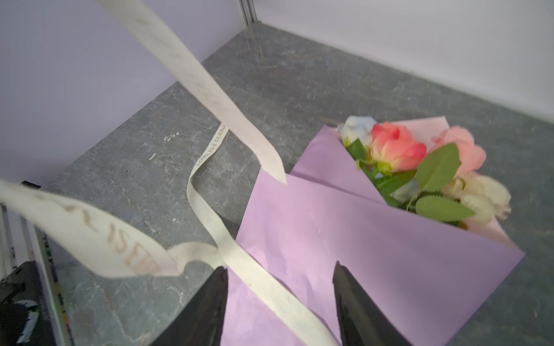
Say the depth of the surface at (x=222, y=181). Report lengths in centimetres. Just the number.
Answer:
36.0
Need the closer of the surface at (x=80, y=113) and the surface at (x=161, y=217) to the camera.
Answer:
surface at (x=161, y=217)
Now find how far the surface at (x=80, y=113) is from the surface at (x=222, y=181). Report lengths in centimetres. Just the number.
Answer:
37.9
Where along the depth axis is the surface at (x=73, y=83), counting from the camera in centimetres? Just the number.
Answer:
41.2
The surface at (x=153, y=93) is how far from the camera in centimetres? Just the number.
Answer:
52.3
